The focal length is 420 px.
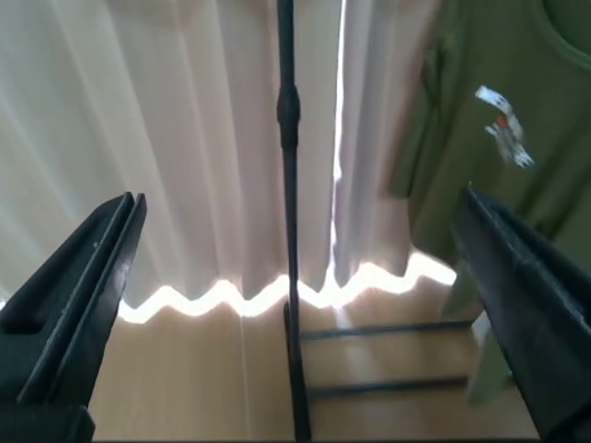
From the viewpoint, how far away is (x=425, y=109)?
773 millimetres

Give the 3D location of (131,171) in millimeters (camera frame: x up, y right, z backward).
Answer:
(111, -366, -908)

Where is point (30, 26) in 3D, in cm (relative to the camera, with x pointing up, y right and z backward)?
(32.2, -43.7, -65.6)

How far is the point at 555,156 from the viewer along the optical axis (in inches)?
20.80

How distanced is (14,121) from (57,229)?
0.316 metres

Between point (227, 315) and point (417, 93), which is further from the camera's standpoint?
point (227, 315)

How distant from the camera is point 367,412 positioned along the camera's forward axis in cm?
105.3

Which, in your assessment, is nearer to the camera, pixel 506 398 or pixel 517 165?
pixel 517 165

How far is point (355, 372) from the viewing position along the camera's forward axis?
1121 mm

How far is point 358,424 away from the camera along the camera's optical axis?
1.035 m

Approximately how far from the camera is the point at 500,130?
62.1 cm

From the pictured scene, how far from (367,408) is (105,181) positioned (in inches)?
32.90

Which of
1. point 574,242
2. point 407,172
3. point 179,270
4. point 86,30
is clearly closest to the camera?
point 574,242

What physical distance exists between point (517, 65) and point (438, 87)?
0.546 feet

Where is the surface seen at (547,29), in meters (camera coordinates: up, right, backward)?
(0.224, 0.292, -0.507)

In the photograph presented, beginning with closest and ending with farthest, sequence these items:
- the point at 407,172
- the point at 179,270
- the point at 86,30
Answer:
the point at 86,30, the point at 407,172, the point at 179,270

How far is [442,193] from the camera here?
0.760m

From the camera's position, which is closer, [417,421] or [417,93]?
[417,93]

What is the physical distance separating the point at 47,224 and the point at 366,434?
923 millimetres

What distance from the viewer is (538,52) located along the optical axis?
1.736 ft

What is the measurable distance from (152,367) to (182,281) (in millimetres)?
251

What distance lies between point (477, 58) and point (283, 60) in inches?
11.26

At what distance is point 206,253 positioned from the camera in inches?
45.52
